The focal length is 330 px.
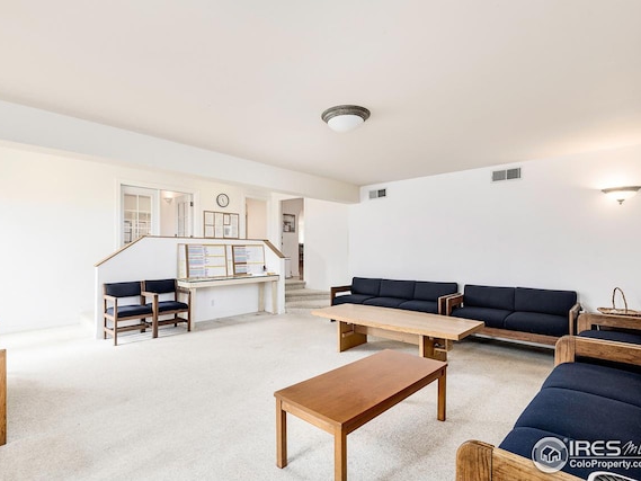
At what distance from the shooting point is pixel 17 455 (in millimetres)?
1924

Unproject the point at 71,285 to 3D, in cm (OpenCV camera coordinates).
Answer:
(-397, 72, 517)

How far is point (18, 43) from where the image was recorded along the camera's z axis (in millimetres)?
1958

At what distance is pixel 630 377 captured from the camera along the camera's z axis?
2.03 m

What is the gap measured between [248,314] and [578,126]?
5.35 m

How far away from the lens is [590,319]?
3136 mm

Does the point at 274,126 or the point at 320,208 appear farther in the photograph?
the point at 320,208

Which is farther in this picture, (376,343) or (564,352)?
(376,343)

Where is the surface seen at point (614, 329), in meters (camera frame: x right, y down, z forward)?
(2.73, 0.83, 3.19)

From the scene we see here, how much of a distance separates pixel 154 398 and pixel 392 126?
3.31 m

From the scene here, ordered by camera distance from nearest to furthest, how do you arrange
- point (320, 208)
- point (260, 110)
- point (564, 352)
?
point (564, 352) → point (260, 110) → point (320, 208)

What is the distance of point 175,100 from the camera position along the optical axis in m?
2.76

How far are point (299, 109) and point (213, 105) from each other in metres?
0.74

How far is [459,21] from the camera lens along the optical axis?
6.02ft

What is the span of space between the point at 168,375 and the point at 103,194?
3.87 meters

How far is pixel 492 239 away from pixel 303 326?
311 cm

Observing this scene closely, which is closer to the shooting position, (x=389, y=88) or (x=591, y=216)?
(x=389, y=88)

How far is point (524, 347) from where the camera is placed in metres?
4.35

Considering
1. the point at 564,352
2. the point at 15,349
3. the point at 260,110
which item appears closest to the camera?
the point at 564,352

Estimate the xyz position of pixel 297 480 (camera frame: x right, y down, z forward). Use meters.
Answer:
(-0.12, 1.28, 1.77)

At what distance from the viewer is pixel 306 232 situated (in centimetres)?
833

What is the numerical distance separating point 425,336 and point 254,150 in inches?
115

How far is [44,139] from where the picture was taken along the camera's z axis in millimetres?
2931
